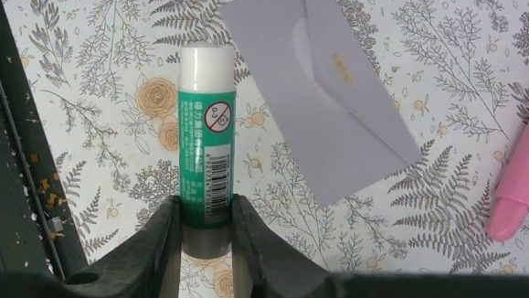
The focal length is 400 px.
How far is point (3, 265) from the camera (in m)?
0.362
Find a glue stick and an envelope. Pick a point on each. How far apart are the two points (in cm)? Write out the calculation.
Glue stick: pixel (206, 93), depth ≈ 12.2 cm
Envelope: pixel (343, 128), depth ≈ 37.6 cm
Difference in the image plane ≈ 12.9 cm
Depth difference = 37.6 - 12.2 = 25.4 cm
Straight-line distance = √(difference in the image plane² + depth difference²) = √(12.9² + 25.4²) = 28.5 cm
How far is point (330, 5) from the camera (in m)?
0.391
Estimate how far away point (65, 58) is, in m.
0.388
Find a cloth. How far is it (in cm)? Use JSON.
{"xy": [461, 0], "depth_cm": 39.2}
